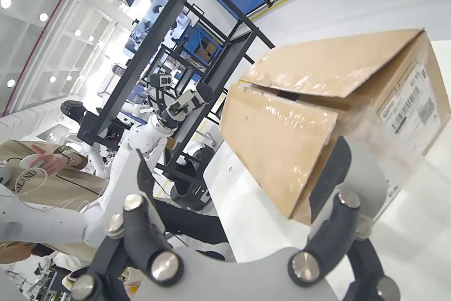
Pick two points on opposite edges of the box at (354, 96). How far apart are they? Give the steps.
True size ≈ 27.2 cm
Edges: (244, 164), (432, 50)
Size in pixels = √((432 − 244)² + (164 − 50)²) = 220 px
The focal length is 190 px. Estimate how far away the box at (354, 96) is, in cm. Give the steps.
Depth = focal length × true size / size in pixels = 190 × 27.2 / 220 = 23.5 cm
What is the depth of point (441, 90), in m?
0.213
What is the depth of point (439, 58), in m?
0.285
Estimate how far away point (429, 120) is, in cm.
22.4
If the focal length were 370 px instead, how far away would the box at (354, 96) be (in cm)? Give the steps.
Depth = focal length × true size / size in pixels = 370 × 27.2 / 220 = 45.7 cm
